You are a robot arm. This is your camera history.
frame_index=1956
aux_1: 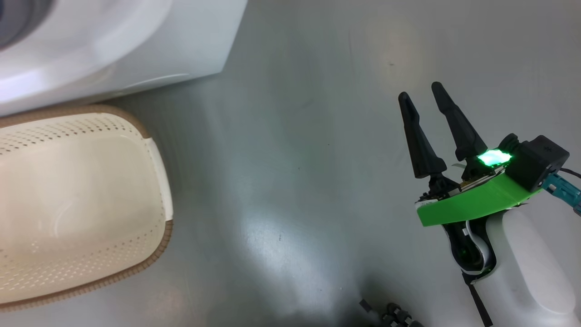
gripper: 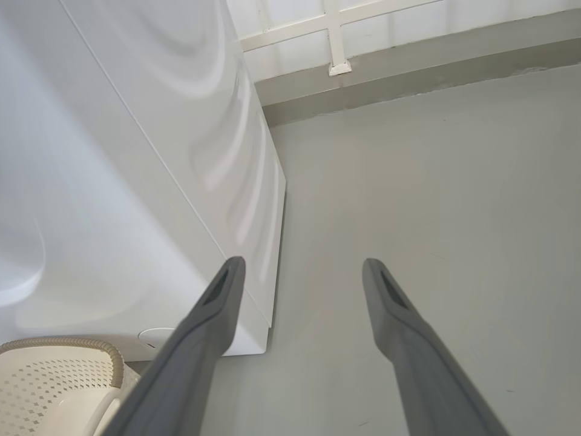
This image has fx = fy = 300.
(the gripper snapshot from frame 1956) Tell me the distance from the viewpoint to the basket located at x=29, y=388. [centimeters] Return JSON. {"answer_cm": 42.8}
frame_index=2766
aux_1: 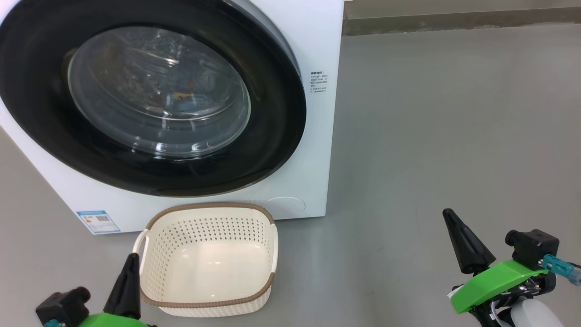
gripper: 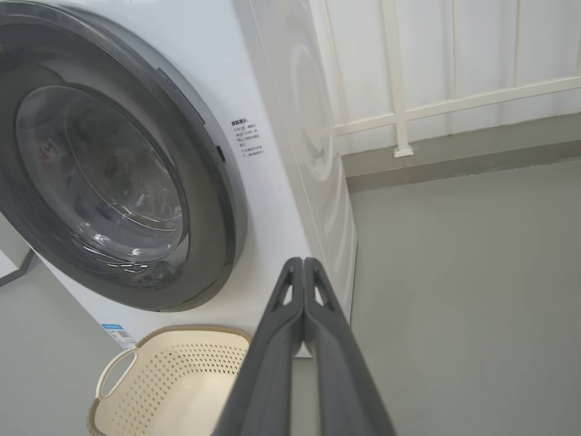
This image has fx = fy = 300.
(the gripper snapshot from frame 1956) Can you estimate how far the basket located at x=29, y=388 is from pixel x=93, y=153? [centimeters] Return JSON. {"answer_cm": 46.5}
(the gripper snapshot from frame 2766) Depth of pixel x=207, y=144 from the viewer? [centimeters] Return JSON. {"answer_cm": 33.5}
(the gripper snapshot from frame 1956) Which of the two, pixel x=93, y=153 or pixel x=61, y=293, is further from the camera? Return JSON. {"answer": "pixel x=61, y=293"}
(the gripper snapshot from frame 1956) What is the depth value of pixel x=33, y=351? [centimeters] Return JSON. {"answer_cm": 38.4}
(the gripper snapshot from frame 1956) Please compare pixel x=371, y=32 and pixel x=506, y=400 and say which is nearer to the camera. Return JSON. {"answer": "pixel x=506, y=400"}
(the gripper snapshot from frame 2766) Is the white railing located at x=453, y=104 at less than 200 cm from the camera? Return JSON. {"answer": true}
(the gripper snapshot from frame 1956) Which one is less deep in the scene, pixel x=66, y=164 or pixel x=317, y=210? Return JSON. {"answer": "pixel x=66, y=164"}
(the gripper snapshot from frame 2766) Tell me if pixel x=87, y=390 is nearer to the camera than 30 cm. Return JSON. {"answer": false}
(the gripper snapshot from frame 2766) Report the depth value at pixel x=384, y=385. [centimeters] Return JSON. {"answer_cm": 50.4}
